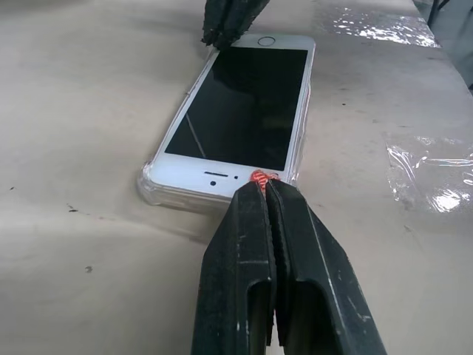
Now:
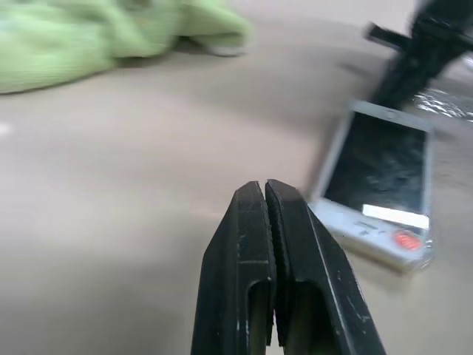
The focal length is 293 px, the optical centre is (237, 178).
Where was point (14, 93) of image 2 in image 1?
out of view
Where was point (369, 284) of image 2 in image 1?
hidden
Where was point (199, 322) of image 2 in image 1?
on the gripper
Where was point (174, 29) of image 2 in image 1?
out of view
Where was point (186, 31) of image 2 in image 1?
out of view
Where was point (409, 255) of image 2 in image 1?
hidden
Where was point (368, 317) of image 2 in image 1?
on the gripper
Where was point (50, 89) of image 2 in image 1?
out of view
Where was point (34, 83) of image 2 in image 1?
out of view
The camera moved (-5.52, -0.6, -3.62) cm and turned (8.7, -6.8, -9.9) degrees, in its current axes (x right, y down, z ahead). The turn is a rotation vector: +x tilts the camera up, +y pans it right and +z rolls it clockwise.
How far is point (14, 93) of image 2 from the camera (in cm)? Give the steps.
In image 1: out of view, so can't triangulate
Depth by eye ~ 20.3 cm
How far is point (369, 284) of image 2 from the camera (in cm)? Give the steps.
In image 1: hidden, so can't triangulate
Depth by eye ~ 13.8 cm
